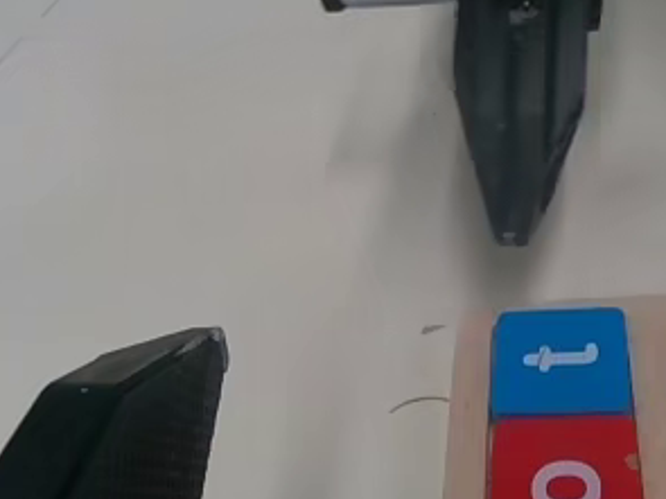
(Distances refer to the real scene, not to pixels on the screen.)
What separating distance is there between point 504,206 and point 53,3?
1.057ft

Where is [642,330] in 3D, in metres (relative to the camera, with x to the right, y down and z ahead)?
(0.073, 0.019, 0.203)

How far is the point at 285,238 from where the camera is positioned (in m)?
0.278

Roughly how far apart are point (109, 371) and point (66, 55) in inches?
13.95

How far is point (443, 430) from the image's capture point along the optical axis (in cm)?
20.8

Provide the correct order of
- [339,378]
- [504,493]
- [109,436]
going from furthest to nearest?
1. [339,378]
2. [504,493]
3. [109,436]

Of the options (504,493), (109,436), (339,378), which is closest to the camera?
(109,436)

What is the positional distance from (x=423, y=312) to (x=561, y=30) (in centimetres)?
8.1

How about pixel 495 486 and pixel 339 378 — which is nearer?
pixel 495 486

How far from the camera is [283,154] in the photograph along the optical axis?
12.21 inches

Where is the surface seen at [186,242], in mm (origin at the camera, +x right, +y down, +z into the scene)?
(-45, -2, 289)

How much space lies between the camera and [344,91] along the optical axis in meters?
0.330

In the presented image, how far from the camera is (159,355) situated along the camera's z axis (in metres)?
0.090

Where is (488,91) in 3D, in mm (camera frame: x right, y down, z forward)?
(39, -39, 221)

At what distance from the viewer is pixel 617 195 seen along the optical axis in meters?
0.255

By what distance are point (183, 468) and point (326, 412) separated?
0.434 ft

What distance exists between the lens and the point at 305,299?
0.255 meters

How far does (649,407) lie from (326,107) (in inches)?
7.03

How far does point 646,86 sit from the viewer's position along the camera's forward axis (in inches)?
11.40

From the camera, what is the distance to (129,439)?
3.08 inches

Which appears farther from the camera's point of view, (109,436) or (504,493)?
(504,493)

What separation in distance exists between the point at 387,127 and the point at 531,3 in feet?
0.305
